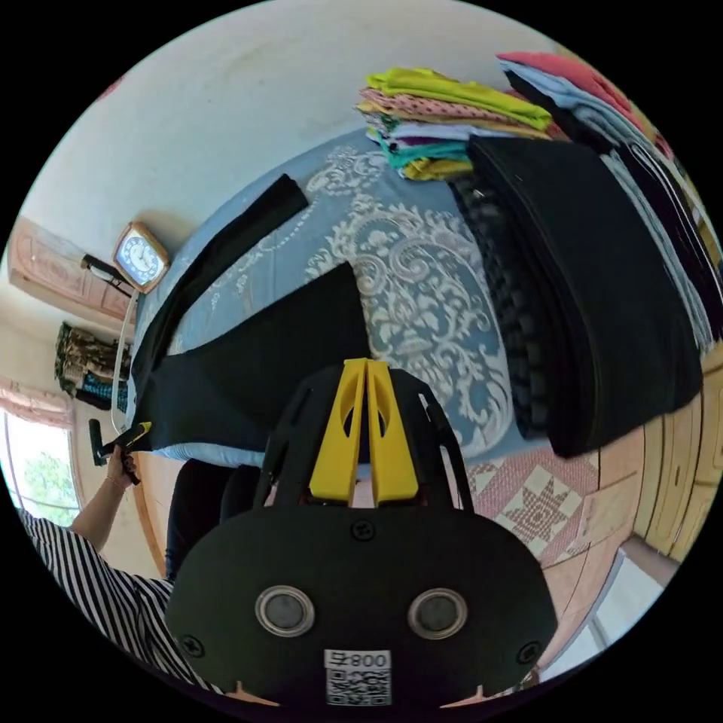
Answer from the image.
Query: Could you work out the distance between the blue bedspread at column 421, row 301 and the point at column 453, row 238?
Result: 11.7 centimetres
Query: So how far away from us is the blue bedspread at column 421, row 301 in this picture?
Result: 25.1 centimetres
Query: In this picture, how far from the camera is the point at column 410, row 202?
Result: 29.1 centimetres
Query: is the point at column 266, row 216 further away than 21 centimetres from cam
Reply YES or NO.
Result: YES
Query: Given the point at column 237, row 270 and the point at column 453, row 238, return the one closer to the camera.
Result: the point at column 453, row 238
Query: Tell which is farther away: the point at column 198, row 460 or the point at column 518, row 241.
Result: the point at column 198, row 460
Query: At what distance from the camera does the point at column 251, row 355 appear?
Result: 33.1 centimetres
